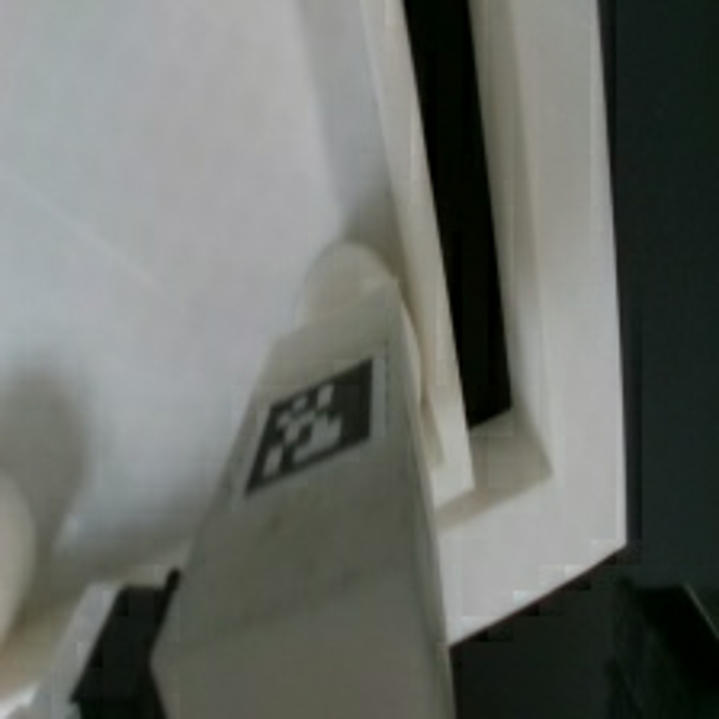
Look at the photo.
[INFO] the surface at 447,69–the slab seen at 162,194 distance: 0.082 meters
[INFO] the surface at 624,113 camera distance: 0.154 meters
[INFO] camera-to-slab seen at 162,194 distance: 0.140 meters
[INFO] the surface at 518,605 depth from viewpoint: 0.145 meters
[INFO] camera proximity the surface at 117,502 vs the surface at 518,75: The surface at 518,75
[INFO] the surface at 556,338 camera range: 0.132 meters
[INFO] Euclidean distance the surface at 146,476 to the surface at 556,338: 0.118 meters
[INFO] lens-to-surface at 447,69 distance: 0.145 meters
